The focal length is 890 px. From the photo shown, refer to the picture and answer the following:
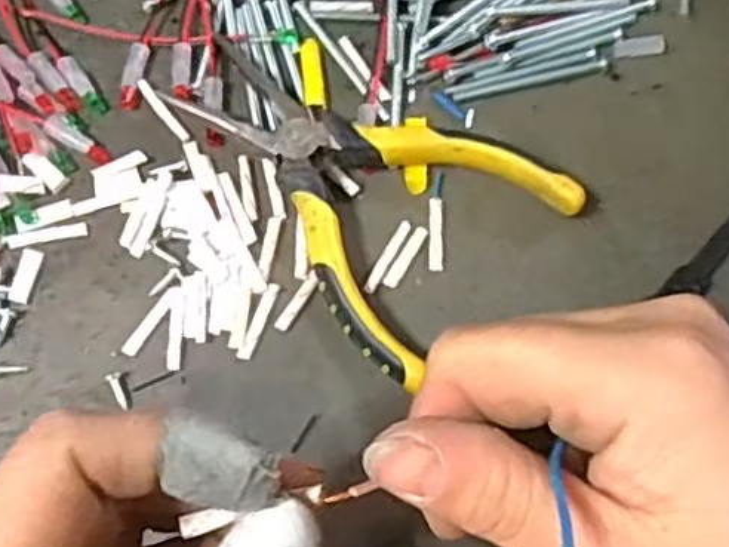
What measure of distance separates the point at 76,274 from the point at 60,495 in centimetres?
17.8

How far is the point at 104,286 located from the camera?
0.32 m

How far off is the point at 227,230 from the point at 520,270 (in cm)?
10.8

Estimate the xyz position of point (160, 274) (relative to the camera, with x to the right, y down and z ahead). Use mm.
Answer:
(-74, 1, 317)

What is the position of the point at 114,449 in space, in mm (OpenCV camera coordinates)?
(-45, 32, 157)

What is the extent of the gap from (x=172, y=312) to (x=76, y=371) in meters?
0.04

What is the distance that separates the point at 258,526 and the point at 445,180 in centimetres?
19.2

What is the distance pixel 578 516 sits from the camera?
0.552 feet

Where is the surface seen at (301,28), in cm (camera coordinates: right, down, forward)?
(-2.6, -9.7, 35.5)

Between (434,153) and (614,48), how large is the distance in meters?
0.09

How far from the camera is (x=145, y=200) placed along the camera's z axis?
1.067 feet

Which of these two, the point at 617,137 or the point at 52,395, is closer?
the point at 52,395

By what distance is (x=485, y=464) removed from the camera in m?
0.17

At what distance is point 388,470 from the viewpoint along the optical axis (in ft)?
0.55

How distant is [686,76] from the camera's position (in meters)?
0.36

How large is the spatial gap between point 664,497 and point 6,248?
24.6 centimetres

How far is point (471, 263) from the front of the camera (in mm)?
326

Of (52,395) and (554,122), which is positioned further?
(554,122)

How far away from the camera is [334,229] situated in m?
0.31

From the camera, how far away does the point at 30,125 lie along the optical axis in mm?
332
